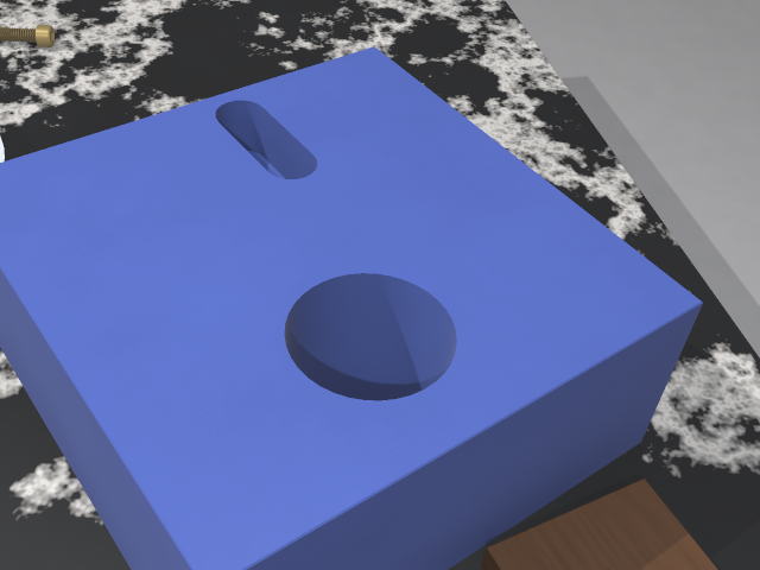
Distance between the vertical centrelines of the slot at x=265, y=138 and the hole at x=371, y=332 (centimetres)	10.9
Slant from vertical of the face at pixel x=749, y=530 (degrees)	90
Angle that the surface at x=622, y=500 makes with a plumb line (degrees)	90
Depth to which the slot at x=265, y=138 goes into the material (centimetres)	2.5
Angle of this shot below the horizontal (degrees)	44
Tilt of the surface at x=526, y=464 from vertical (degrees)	0
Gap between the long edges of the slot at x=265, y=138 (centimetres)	2.0
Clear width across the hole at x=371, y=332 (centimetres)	5.5
